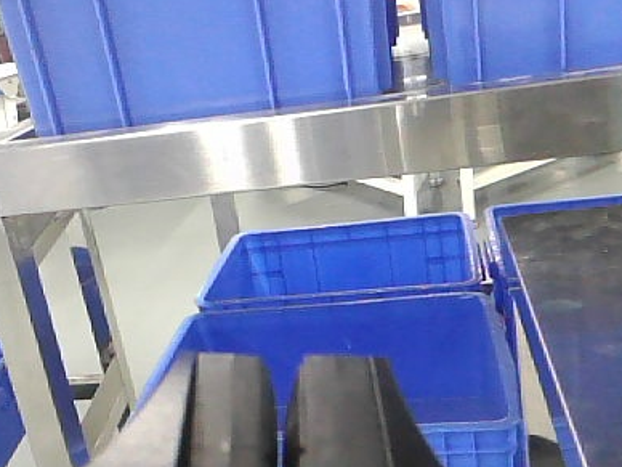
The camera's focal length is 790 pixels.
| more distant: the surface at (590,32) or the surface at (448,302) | The surface at (448,302). |
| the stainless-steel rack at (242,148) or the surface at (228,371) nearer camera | The surface at (228,371). |
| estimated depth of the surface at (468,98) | 602 mm. |
